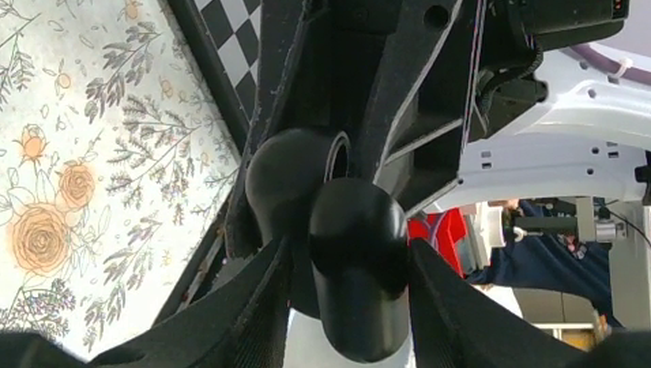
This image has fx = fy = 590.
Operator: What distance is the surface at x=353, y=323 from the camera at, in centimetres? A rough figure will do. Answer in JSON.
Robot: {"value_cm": 15}
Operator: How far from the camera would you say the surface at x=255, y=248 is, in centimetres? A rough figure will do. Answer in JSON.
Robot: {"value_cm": 17}
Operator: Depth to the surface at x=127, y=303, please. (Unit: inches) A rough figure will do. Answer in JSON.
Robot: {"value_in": 16}
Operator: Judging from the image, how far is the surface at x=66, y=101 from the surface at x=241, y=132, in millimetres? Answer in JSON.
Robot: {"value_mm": 183}
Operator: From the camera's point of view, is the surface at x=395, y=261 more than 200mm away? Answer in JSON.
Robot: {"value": false}
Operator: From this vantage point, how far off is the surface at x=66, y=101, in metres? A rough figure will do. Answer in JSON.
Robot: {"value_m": 0.37}
